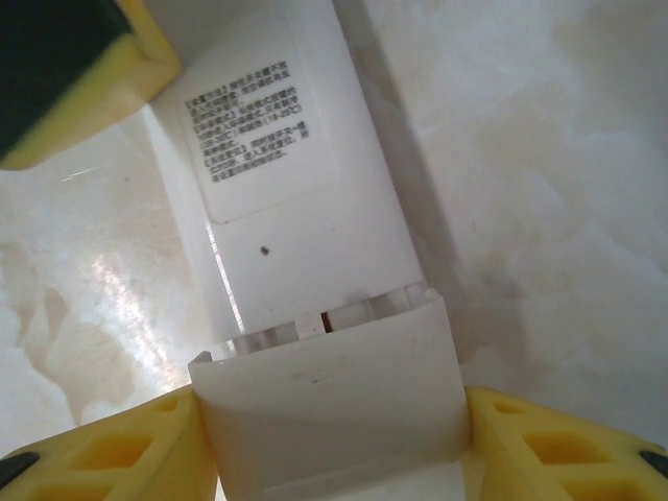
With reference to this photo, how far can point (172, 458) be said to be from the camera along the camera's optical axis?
69 mm

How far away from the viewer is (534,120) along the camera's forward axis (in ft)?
0.34

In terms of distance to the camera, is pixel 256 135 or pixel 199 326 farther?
pixel 199 326

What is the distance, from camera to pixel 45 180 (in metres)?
0.12

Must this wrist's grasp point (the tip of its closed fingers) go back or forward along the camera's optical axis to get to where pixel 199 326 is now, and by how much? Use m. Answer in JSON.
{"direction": "forward", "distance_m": 0.021}

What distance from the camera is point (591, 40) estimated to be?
0.10 meters

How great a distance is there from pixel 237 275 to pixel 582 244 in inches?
3.37

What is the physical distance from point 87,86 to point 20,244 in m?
0.08

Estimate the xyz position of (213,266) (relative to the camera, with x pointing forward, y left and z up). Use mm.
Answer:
(96, 28, -3)

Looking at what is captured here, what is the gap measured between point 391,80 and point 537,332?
75mm

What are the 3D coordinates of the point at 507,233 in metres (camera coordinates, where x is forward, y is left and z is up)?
(0.105, -0.044, 0.006)

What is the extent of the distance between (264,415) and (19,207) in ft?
0.32

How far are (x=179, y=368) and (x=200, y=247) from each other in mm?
40

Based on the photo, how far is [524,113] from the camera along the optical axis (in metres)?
0.10

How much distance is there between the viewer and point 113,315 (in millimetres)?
117

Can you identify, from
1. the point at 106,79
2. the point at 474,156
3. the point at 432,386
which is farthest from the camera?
the point at 474,156

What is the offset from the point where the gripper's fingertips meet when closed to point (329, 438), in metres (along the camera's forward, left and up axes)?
(-0.010, 0.002, -0.002)

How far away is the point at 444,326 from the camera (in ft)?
0.28

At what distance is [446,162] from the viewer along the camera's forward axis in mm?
106

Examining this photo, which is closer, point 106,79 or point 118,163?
point 106,79

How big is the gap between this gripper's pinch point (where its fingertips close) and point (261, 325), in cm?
2.6

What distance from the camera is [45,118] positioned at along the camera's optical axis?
64 mm

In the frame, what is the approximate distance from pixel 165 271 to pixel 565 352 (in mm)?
109

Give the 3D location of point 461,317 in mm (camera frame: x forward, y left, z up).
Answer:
(106, -33, -16)

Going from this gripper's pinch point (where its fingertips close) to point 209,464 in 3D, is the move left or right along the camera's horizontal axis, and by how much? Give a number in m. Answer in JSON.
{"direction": "left", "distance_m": 0.028}

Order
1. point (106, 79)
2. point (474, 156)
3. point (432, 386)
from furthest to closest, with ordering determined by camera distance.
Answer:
1. point (474, 156)
2. point (432, 386)
3. point (106, 79)

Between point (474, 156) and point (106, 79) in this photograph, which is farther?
point (474, 156)
